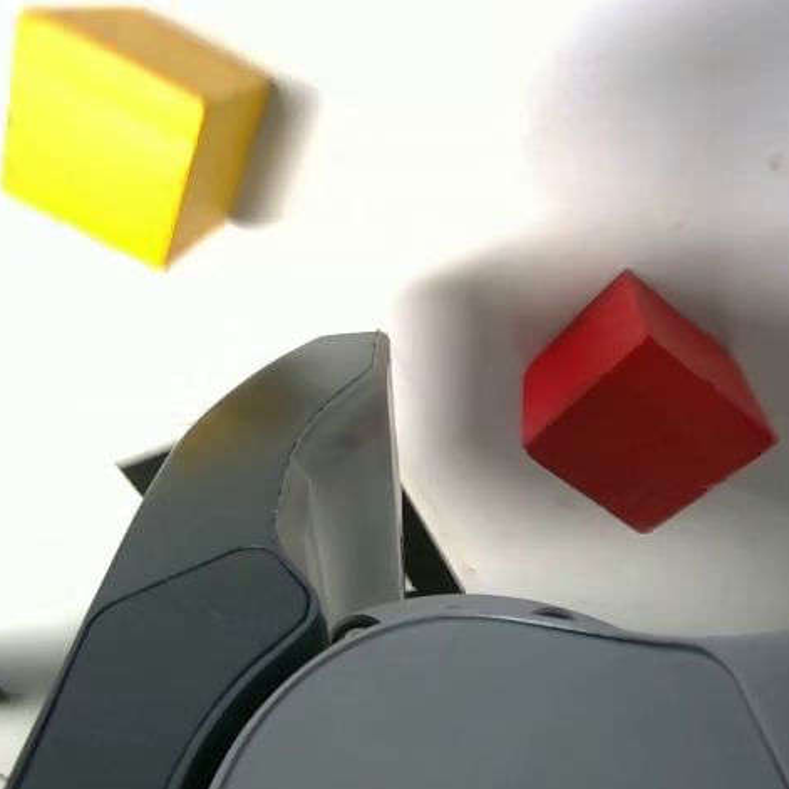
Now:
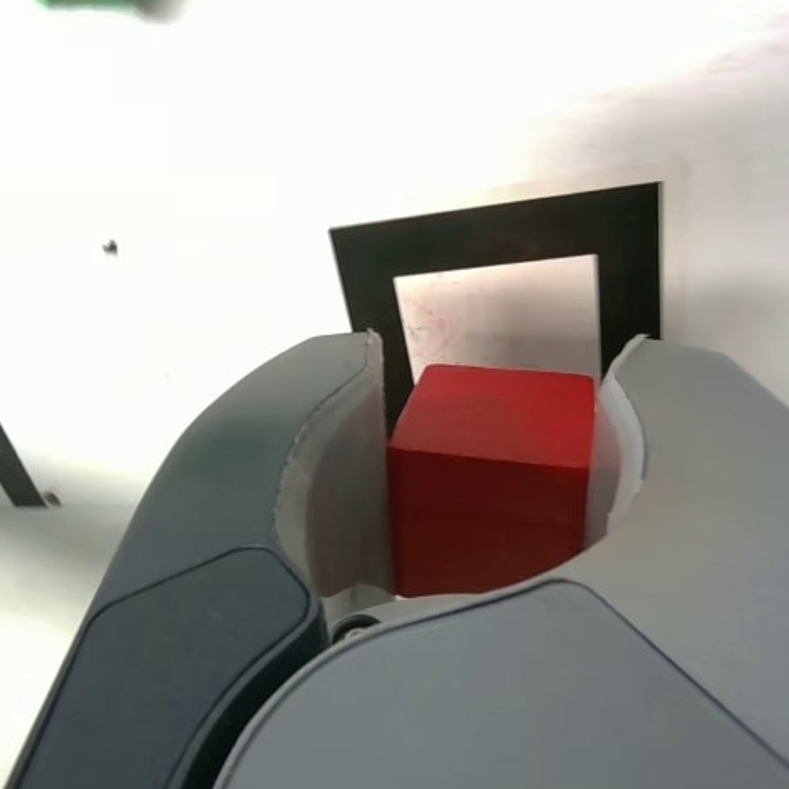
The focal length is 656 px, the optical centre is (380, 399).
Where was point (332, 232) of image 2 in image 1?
[118, 464]
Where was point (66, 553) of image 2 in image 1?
hidden
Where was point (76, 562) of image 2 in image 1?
hidden
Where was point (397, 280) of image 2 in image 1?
hidden
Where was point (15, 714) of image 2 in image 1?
out of view
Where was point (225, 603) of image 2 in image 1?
on the gripper
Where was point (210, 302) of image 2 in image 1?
[59, 530]
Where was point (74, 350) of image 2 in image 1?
out of view
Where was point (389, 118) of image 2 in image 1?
[118, 378]
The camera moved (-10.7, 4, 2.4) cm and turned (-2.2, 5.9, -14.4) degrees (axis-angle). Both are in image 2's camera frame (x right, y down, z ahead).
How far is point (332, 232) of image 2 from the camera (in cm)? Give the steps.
Match in image 1: (118, 464)
Lens distortion: small
With the camera's turn undone = (118, 464) rotated by (2.2, -5.9, 14.4) degrees = (32, 362)
Parallax in x = 32 - 332 = -300 px
Pixels from centre = 32 - 380 = -348 px
Depth = (focal length * move right - pixels from centre * move ahead) / parallax = (656 * (-10.7) - (-348) * 2.4) / (-300) = (-7019.2 - (-835.2)) / (-300) = -6184 / (-300) = 20.6 cm
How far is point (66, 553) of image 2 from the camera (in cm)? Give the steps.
Match in image 1: hidden, so can't triangulate
Depth ≈ 32.0 cm
